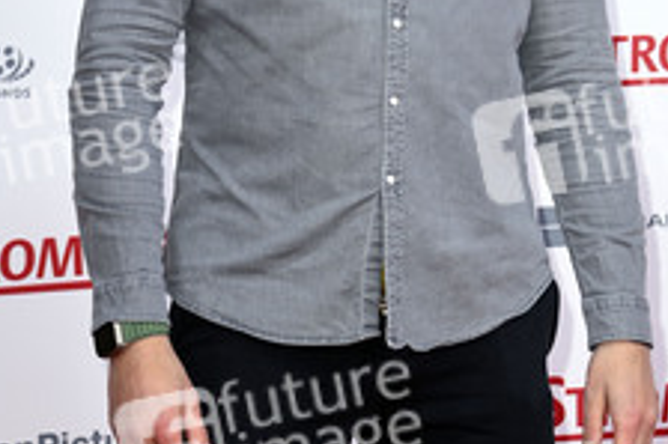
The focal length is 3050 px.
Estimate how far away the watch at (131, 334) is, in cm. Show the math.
Opposite edges: (96, 354), (167, 323)
Physical span: about 8.9 cm
Span in the image = sqrt((167 - 96)^2 + (354 - 323)^2) = 77 px
Depth = focal length * physical span / span in the image = 3050 * 8.9 / 77 = 352.5 cm
